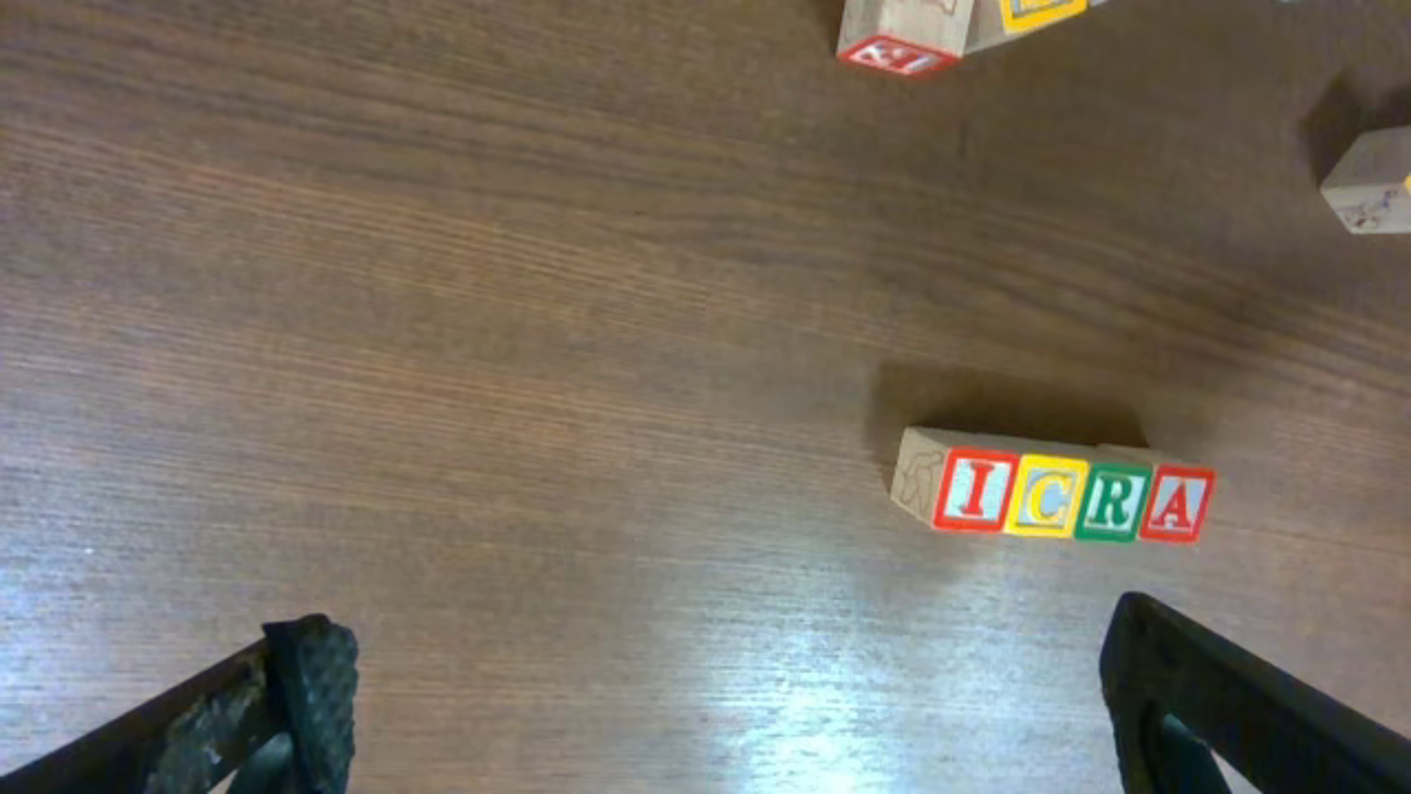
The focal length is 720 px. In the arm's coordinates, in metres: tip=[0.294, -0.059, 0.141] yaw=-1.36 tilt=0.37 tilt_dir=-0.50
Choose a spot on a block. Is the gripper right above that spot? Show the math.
Block: pixel (1363, 188)
Spot straight below the gripper: (593, 419)
Offset right in the picture ≈ 0.306 m
Offset up in the picture ≈ 0.084 m
Picture right, in the arm's axes = (cos(yaw), sin(yaw)) = (cos(-1.36), sin(-1.36)) = (0.209, -0.978)
Picture up, in the arm's axes = (-sin(yaw), cos(yaw)) = (0.978, 0.209)
Move = offset right · picture right + offset up · picture up = 0.306 · (0.209, -0.978) + 0.084 · (0.978, 0.209) = (0.146, -0.282) m
New position = tip + move = (0.294, -0.059) + (0.146, -0.282) = (0.440, -0.341) m
Distance to move = √(0.146² + (-0.282)²) = 0.318 m
Lined up (within 0.02 m)? 0.318 ≥ 0.02, so no
